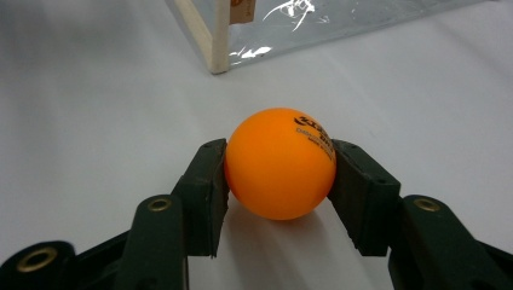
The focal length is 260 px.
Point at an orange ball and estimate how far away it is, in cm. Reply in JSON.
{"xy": [280, 162], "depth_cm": 6.6}
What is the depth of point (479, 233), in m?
0.115
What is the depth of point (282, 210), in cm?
7.1
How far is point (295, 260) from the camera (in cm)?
10.6
